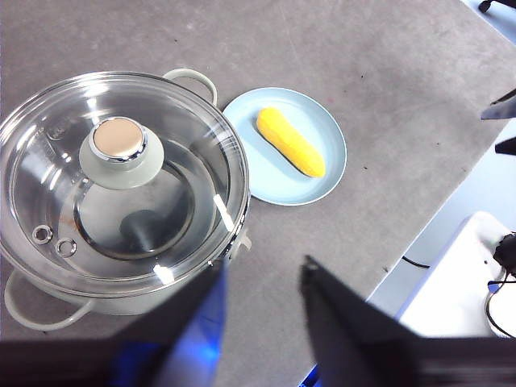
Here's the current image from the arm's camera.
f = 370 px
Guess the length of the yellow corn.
roughly 134 mm
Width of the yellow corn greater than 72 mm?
no
